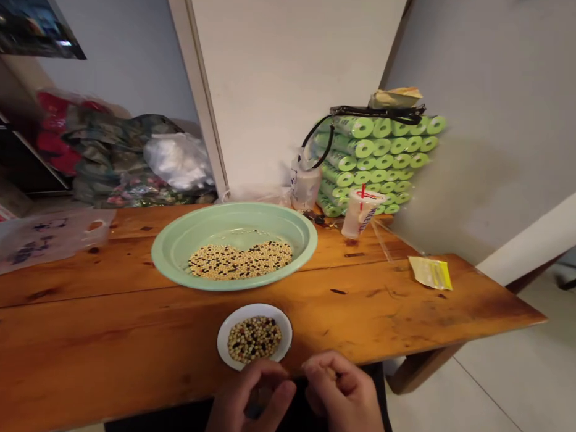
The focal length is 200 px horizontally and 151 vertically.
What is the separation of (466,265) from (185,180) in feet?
3.965

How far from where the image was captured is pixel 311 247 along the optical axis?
40.7cm

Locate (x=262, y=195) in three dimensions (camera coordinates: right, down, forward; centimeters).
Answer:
(-9.4, -9.8, 70.7)

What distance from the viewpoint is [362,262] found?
502mm

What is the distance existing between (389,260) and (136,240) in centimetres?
71.0

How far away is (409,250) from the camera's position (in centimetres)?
56.0

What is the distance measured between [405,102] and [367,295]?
609 millimetres

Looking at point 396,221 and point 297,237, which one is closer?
point 297,237

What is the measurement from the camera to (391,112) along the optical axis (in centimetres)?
44.7

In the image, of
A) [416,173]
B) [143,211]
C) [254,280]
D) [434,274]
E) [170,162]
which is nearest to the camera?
[254,280]

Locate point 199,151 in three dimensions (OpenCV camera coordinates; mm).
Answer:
(-463, -441, 1013)

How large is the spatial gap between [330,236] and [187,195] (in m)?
0.964

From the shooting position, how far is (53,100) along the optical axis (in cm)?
118.5

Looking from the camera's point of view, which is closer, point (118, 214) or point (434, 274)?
point (434, 274)

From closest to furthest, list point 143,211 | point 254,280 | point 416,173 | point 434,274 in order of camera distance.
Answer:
point 254,280, point 434,274, point 416,173, point 143,211

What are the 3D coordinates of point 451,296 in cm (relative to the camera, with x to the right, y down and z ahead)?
(35.5, 23.1, 42.3)

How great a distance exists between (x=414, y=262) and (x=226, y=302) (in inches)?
18.44

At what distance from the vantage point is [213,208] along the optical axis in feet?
1.796

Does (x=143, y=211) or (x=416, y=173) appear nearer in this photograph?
(x=416, y=173)

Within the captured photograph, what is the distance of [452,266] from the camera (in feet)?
1.655

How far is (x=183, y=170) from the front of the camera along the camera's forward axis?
3.270ft

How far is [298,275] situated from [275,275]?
0.131 m

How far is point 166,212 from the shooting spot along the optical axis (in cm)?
75.8
